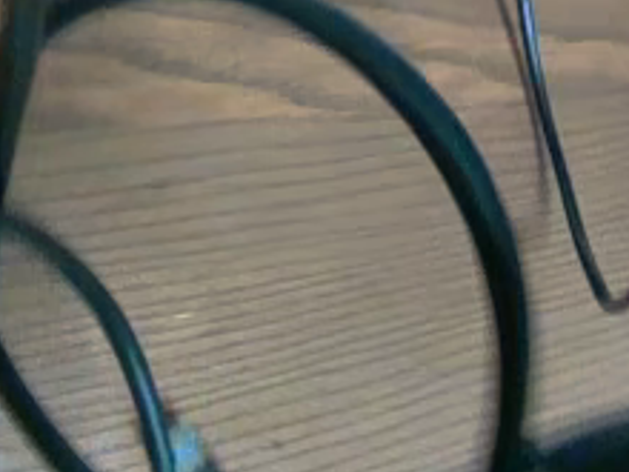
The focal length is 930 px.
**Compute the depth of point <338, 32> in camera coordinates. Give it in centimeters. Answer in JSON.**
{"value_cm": 29.3}

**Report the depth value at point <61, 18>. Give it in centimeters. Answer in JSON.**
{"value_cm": 23.9}

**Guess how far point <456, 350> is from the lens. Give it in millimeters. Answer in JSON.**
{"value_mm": 307}

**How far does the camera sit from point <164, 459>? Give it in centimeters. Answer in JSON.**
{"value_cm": 24.3}

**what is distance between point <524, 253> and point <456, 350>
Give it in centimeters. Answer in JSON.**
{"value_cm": 4.7}

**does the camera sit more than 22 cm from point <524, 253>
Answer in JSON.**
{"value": true}

